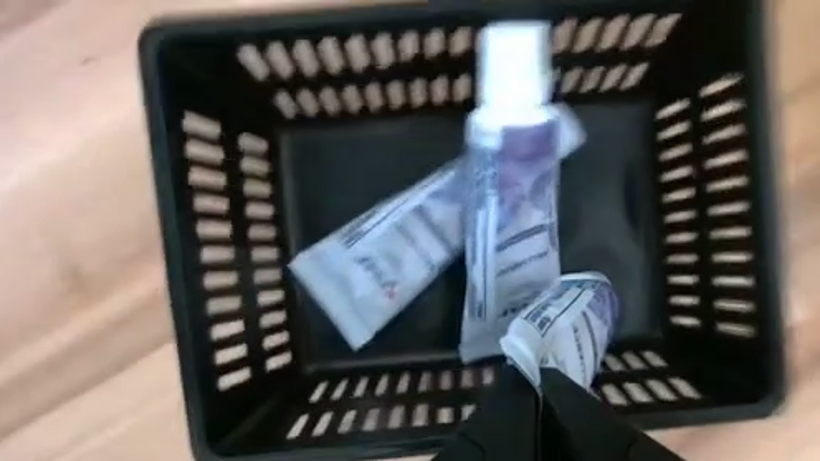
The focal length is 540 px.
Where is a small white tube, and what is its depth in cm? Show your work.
Position in the image: (369, 266)
Opposite edges: (370, 210), (429, 283)
Size in the image = sqrt((429 - 370)^2 + (283 - 210)^2) = 94 px
Physical size: about 3.1 cm
Distance = focal length * physical size / size in the image = 540 * 3.1 / 94 = 17.8 cm
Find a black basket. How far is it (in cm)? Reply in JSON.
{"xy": [309, 106], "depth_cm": 16.8}
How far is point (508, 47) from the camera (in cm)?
13.2
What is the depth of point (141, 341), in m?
0.186
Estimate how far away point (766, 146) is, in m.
0.135
